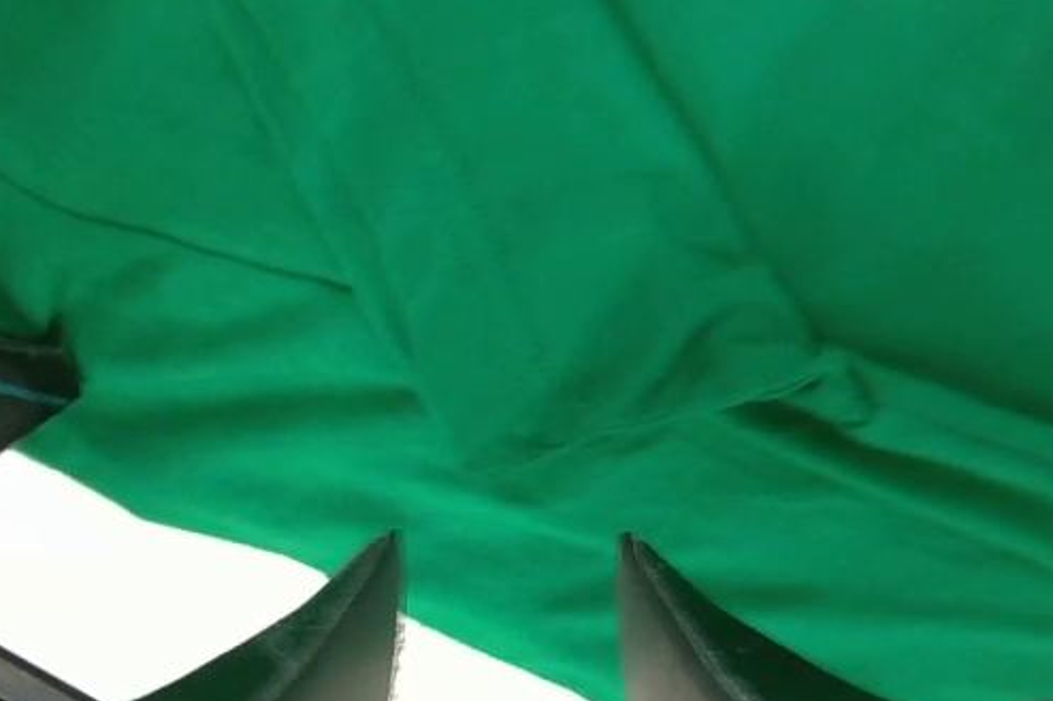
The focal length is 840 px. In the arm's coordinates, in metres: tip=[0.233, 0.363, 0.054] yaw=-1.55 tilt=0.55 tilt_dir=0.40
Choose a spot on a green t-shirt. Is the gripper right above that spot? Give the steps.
Green t-shirt: pixel (762, 250)
Where the gripper would land: (544, 485)
Gap right in the image ≈ 0.040 m
Gap up in the image ≈ 0.050 m
Image right, in the arm's axes = (cos(yaw), sin(yaw)) = (cos(-1.55), sin(-1.55)) = (0.021, -1.000)
Image up, in the arm's axes = (-sin(yaw), cos(yaw)) = (1.000, 0.021)
Move = gap right × image right + gap up × image up = 0.040 × (0.021, -1.000) + 0.050 × (1.000, 0.021) = (0.051, -0.039) m
New position = tip + move = (0.233, 0.363) + (0.051, -0.039) = (0.284, 0.324) m
Length of the move = √(0.051² + (-0.039)²) = 0.064 m
Lined up (within 0.02 m)? 0.064 ≥ 0.02, so no
